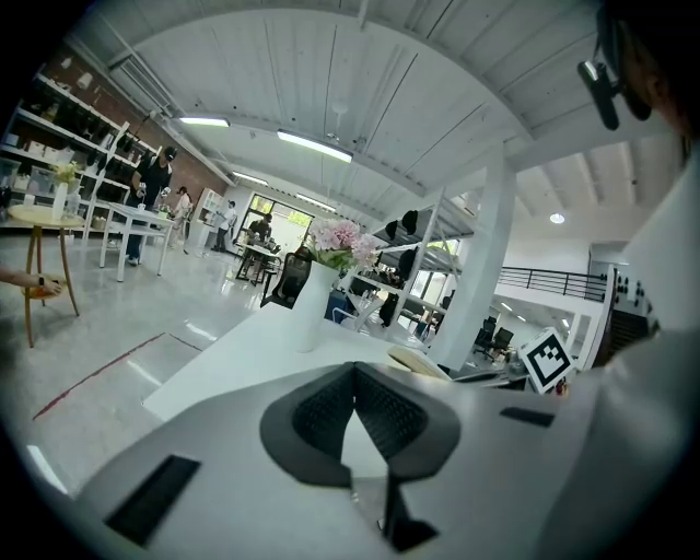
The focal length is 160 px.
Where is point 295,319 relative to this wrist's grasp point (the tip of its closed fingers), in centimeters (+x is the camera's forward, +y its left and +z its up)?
(29.6, 14.7, -4.7)

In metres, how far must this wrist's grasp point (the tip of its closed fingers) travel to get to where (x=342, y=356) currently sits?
0.42

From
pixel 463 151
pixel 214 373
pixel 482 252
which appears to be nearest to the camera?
pixel 214 373

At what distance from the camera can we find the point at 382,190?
3.23 metres

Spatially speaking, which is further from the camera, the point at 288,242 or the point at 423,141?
the point at 288,242

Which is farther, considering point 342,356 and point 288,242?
point 288,242

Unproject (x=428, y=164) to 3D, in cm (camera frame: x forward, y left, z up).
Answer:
(197.7, -113.2, 169.6)

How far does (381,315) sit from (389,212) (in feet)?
11.30

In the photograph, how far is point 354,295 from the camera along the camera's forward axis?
2.88 metres

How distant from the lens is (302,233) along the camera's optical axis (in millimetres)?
4457

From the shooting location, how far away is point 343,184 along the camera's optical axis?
3.54 metres

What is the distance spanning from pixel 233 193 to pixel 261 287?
358.1cm

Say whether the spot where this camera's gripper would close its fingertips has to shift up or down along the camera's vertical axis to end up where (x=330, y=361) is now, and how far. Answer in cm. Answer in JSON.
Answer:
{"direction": "down", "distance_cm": 16.9}

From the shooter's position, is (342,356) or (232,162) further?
(232,162)

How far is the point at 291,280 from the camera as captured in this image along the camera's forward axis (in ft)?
6.07

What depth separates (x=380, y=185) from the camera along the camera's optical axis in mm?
3069

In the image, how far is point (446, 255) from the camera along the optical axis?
131.4 centimetres

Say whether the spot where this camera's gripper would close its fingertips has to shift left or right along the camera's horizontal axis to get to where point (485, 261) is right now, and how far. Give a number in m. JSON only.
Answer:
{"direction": "right", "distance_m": 1.040}

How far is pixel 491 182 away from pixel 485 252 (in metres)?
0.76

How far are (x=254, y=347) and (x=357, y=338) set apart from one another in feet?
1.42

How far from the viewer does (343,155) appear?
201.6 cm

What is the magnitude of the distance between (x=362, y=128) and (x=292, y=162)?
2144 millimetres

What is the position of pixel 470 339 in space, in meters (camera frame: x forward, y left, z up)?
(1.128, -0.980, -0.478)

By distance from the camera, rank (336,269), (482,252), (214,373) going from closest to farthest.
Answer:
(214,373), (336,269), (482,252)

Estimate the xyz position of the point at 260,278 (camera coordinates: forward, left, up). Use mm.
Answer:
(3763, 2192, 66)

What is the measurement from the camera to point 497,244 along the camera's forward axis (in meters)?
1.07

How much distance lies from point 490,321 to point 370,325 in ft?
14.54
